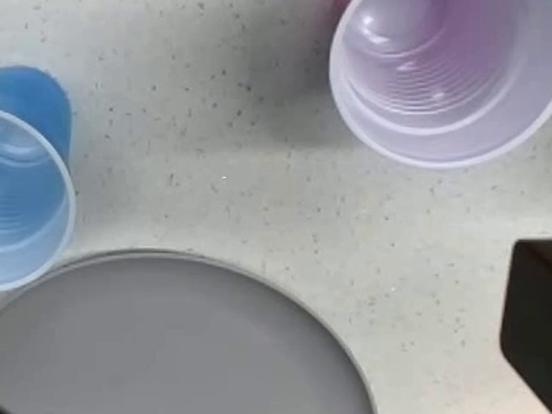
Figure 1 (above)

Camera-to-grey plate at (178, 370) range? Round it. 0.58 m
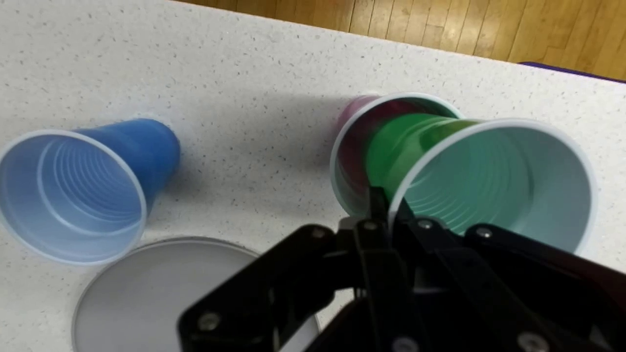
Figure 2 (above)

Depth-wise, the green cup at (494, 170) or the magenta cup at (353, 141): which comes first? the green cup
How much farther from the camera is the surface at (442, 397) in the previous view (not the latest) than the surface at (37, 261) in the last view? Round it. 0.23 m
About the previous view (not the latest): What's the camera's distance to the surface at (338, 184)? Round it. 0.55 m
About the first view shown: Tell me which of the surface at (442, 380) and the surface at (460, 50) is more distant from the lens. the surface at (442, 380)
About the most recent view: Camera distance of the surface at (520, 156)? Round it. 0.18 m
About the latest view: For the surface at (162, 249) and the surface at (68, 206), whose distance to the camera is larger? the surface at (162, 249)
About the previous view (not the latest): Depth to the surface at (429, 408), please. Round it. 0.60 m
